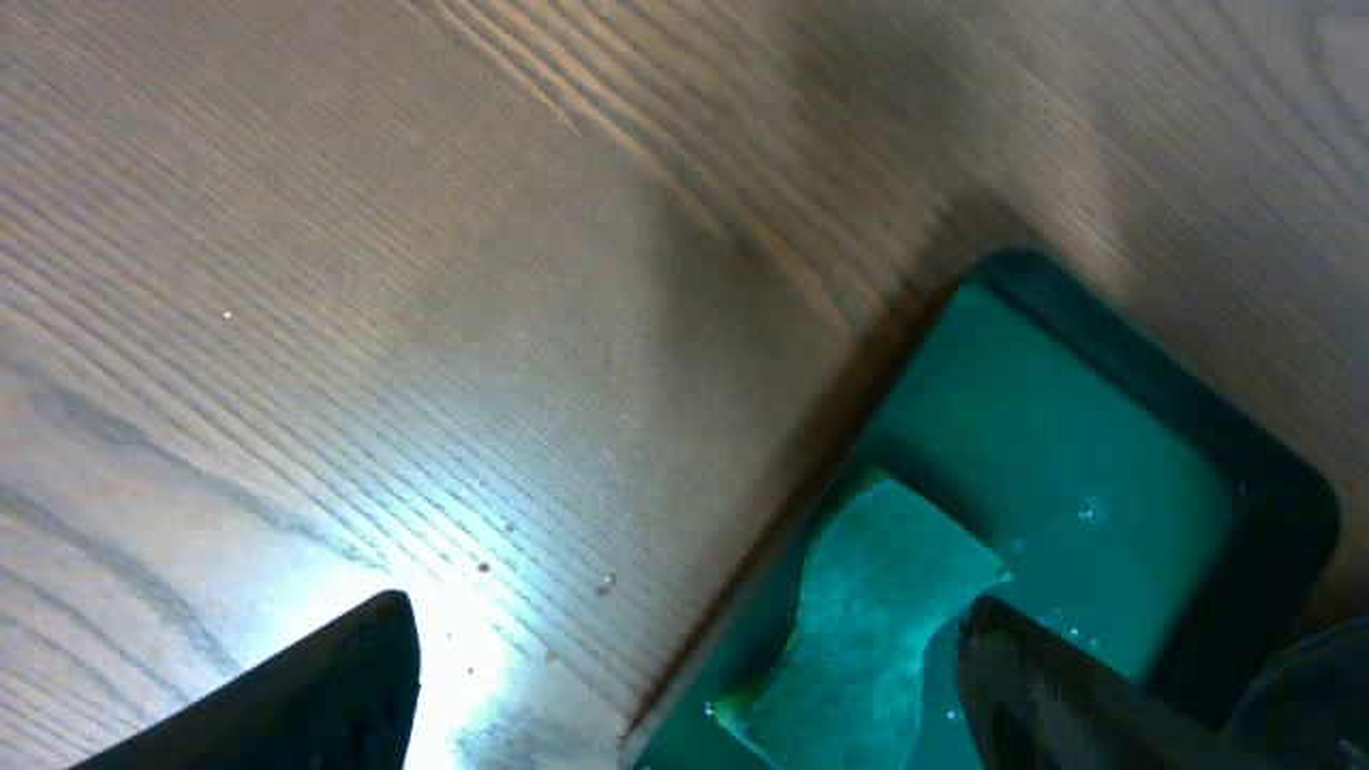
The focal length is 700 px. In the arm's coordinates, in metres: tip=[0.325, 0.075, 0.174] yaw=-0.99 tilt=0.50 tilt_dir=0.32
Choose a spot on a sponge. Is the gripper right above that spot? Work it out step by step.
Sponge: pixel (901, 567)
Where the gripper would land: (621, 479)
Gap right in the picture ≈ 0.104 m
Gap up in the picture ≈ -0.030 m
Picture right, in the arm's axes = (cos(yaw), sin(yaw)) = (cos(-0.99), sin(-0.99)) = (0.549, -0.836)
Picture up, in the arm's axes = (-sin(yaw), cos(yaw)) = (0.836, 0.549)
Move = gap right · picture right + gap up · picture up = 0.104 · (0.549, -0.836) + (-0.030) · (0.836, 0.549) = (0.032, -0.103) m
New position = tip + move = (0.325, 0.075) + (0.032, -0.103) = (0.357, -0.028) m
Length of the move = √(0.032² + (-0.103)²) = 0.108 m
Lined up (within 0.02 m)? 0.108 ≥ 0.02, so no
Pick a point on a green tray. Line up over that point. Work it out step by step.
Green tray: pixel (1158, 520)
Where the gripper would land: (621, 479)
Gap right in the picture ≈ 0.235 m
Gap up in the picture ≈ -0.018 m
Picture right, in the arm's axes = (cos(yaw), sin(yaw)) = (cos(-0.99), sin(-0.99)) = (0.549, -0.836)
Picture up, in the arm's axes = (-sin(yaw), cos(yaw)) = (0.836, 0.549)
Move = gap right · picture right + gap up · picture up = 0.235 · (0.549, -0.836) + (-0.018) · (0.836, 0.549) = (0.114, -0.206) m
New position = tip + move = (0.325, 0.075) + (0.114, -0.206) = (0.439, -0.131) m
Length of the move = √(0.114² + (-0.206)²) = 0.235 m
Lined up to begin with (within 0.02 m)? 0.235 ≥ 0.02, so no
